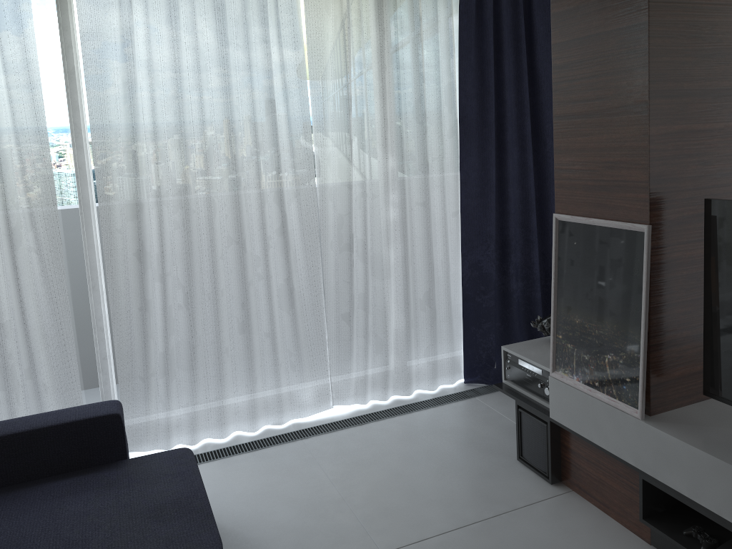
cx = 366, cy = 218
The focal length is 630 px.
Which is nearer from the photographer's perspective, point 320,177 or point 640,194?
point 640,194

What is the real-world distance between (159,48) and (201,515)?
2155 mm

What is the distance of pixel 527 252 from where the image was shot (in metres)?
4.04

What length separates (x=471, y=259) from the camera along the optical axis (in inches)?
154

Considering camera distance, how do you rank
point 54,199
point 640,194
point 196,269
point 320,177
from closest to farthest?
point 640,194, point 54,199, point 196,269, point 320,177

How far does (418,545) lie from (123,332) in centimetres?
174

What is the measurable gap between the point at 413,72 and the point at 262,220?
3.99ft

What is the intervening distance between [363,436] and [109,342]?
1.42m

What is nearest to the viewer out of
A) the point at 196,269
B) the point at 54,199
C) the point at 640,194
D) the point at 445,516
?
the point at 640,194

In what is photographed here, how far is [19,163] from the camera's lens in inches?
116

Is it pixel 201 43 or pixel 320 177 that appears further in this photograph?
pixel 320 177

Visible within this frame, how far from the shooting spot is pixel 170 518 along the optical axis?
2.19 m

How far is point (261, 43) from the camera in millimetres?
3280

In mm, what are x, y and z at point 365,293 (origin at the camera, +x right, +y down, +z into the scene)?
(-2, 435, 3644)

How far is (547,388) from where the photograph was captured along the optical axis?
282 cm

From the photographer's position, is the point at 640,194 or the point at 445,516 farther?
the point at 445,516

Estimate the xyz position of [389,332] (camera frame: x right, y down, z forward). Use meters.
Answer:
(0.14, 0.67, 3.71)

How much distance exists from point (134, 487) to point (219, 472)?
0.74m

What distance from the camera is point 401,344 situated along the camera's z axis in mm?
3785

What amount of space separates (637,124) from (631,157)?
0.12m

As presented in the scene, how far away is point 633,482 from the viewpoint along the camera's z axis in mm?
2396

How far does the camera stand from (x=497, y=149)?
395 cm

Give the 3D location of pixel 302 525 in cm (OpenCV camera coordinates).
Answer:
(-26, 126, 260)
